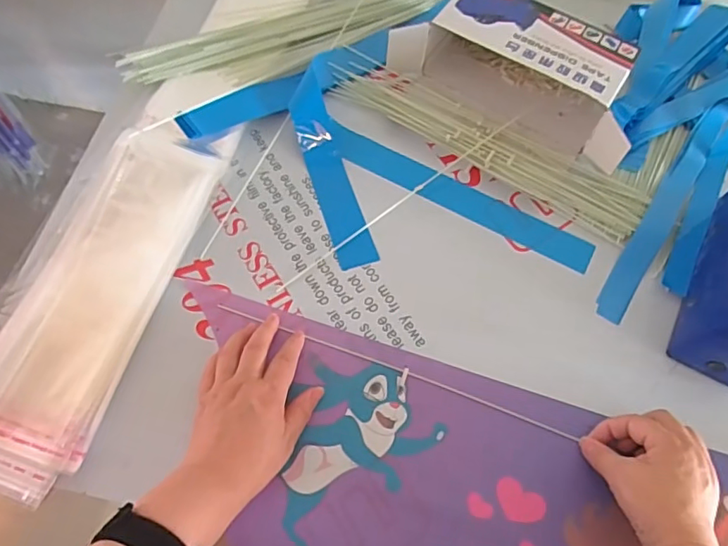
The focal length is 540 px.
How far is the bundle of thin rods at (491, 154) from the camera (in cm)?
61.3
